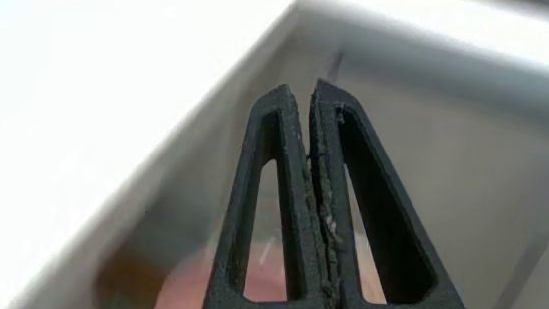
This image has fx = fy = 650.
The z-distance from the camera to the point at (454, 171) is 72.9 cm.
The z-distance from the camera to the point at (116, 13) is 55.0 cm.
The z-distance from the camera to the point at (317, 22) is 66.8 cm.
The z-distance from the camera to the point at (414, 90) is 68.9 cm.
